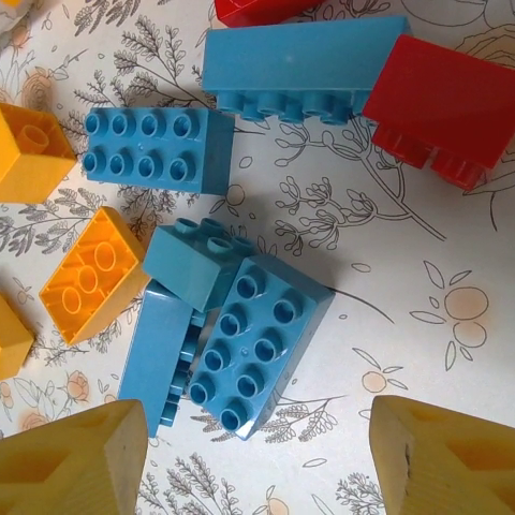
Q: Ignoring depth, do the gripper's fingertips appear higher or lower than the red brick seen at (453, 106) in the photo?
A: lower
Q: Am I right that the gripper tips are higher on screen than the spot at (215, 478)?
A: yes
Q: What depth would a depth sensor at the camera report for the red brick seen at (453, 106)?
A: 90mm
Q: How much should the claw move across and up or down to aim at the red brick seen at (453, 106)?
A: 42mm right; 63mm up
